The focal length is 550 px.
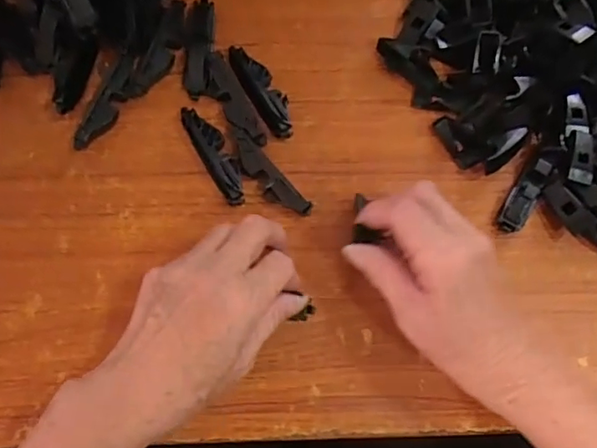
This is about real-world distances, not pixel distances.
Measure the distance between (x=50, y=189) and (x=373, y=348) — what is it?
0.820 ft

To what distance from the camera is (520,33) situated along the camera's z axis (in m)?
0.407

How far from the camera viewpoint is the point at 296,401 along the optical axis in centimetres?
35.4

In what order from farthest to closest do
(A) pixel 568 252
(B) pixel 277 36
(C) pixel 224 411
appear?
(B) pixel 277 36, (A) pixel 568 252, (C) pixel 224 411

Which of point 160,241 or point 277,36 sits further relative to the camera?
point 277,36

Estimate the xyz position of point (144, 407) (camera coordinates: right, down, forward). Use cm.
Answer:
(-7.8, 9.3, 27.8)

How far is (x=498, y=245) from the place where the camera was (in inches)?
15.11

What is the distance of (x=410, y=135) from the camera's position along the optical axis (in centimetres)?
40.7

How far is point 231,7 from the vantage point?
17.09 inches

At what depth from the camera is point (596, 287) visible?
380mm

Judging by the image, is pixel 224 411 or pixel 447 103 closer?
pixel 224 411

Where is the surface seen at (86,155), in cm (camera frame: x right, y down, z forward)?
(-15.3, -4.9, 39.6)

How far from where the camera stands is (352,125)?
0.411m

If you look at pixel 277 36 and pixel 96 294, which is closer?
pixel 96 294

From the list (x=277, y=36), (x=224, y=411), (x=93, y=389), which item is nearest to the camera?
(x=93, y=389)

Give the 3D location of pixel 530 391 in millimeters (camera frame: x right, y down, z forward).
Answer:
(120, 86, 283)

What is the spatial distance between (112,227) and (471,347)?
24.6 centimetres

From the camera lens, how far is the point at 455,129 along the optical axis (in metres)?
0.404

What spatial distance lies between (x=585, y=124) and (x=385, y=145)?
0.469ft

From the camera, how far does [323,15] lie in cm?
43.5

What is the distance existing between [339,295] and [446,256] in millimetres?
104

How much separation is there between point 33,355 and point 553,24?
427 millimetres
